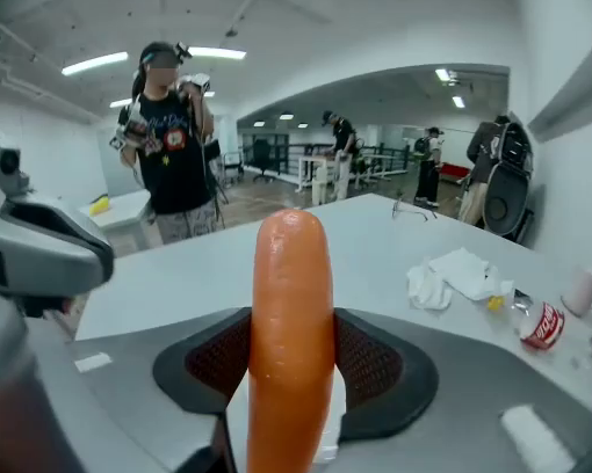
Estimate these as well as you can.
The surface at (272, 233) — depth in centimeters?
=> 9.8 cm
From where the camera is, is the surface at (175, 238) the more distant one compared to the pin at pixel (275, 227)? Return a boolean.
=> There isn't a pin in this view.
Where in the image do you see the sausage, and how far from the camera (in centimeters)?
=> (290, 268), 9.2 cm
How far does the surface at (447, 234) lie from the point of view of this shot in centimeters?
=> 41.8 cm
